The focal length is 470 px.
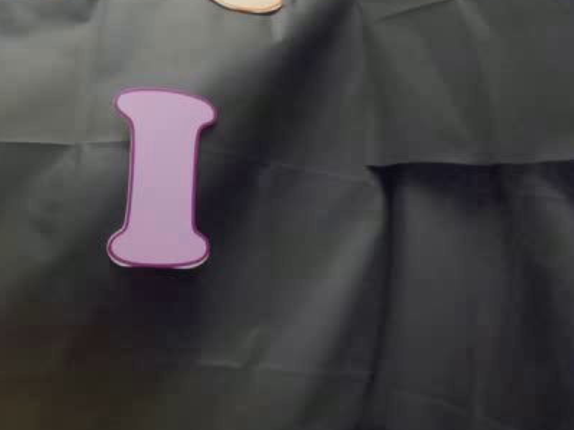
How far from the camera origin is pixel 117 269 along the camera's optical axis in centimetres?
70.1

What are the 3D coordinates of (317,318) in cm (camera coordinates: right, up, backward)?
(5.7, -20.5, -84.0)

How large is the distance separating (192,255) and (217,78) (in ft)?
1.22

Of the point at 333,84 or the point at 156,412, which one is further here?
the point at 333,84

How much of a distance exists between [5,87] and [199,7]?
41.2 cm

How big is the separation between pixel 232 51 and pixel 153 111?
224mm

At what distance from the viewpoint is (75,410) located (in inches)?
24.77

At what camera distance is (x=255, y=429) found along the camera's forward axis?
761 mm

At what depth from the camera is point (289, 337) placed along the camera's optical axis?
2.678 feet

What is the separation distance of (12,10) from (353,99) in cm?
67.6

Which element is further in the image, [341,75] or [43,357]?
[341,75]

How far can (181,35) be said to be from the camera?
83.5 cm

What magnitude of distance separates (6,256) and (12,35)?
0.47 meters

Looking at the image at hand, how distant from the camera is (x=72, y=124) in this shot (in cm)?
71.6

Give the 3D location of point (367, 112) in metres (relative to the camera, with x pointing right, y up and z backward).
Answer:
(0.180, 0.251, -0.988)

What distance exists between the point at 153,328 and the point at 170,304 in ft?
0.17

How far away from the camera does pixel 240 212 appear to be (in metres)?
0.81

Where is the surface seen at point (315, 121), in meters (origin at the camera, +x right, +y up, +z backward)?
(0.066, 0.210, -0.927)

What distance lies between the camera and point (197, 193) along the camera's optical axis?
0.78m

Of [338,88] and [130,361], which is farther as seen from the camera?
[338,88]

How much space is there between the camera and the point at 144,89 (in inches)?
30.61
